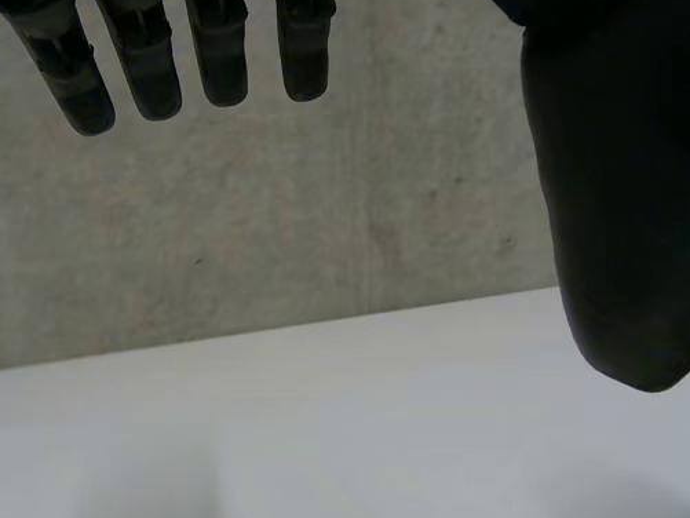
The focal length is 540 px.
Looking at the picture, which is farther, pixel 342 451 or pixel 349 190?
pixel 349 190

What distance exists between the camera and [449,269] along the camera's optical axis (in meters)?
0.749

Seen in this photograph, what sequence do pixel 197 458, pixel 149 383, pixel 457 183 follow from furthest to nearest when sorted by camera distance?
pixel 457 183
pixel 149 383
pixel 197 458

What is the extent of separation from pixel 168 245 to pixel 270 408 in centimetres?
25.1

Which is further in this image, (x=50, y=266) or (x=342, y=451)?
(x=50, y=266)

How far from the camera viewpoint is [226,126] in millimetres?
624

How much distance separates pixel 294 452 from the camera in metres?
0.436

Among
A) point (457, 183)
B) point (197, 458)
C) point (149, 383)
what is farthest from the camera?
point (457, 183)

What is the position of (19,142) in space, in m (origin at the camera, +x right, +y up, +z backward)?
(-0.352, 0.126, -0.569)

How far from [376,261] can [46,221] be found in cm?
40.1

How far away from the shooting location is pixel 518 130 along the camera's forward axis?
2.387ft

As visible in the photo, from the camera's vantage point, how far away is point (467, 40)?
2.223 ft

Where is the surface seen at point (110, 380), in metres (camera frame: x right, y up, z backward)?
(-0.255, -0.133, -0.574)

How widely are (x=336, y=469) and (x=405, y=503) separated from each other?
0.205ft

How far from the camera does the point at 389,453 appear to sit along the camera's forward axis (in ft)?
1.414

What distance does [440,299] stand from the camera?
75.5 centimetres

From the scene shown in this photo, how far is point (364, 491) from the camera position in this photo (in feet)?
1.273

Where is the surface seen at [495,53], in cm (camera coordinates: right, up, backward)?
(18.8, 25.8, -69.1)

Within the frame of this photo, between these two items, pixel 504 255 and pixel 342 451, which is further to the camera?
pixel 504 255

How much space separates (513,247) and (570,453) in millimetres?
386

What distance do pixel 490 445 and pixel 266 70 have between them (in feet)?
1.509

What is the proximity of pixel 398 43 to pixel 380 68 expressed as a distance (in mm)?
36

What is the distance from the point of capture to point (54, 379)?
1.905ft
